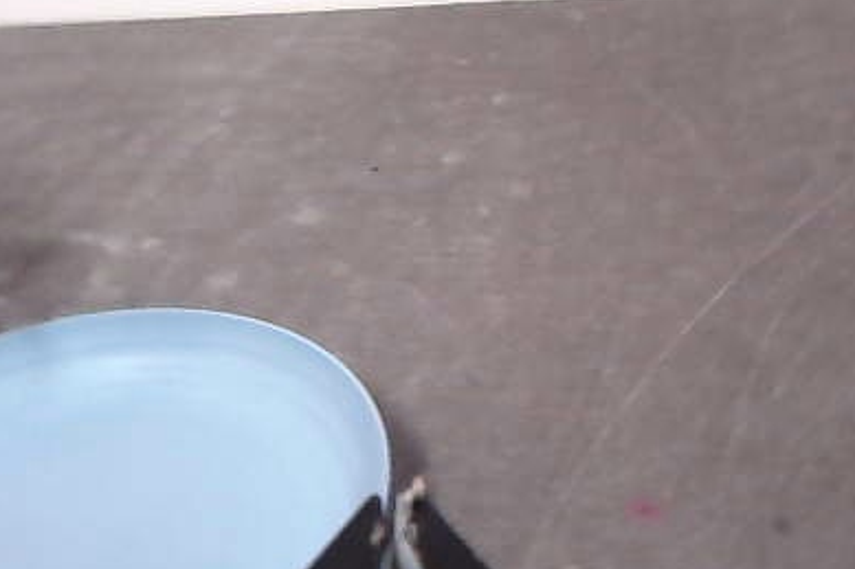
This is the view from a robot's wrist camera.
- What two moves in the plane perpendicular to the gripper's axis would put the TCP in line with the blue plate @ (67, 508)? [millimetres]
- It's 103mm to the left and 94mm down.
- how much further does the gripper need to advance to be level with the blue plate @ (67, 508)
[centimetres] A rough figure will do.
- Close to 16cm.
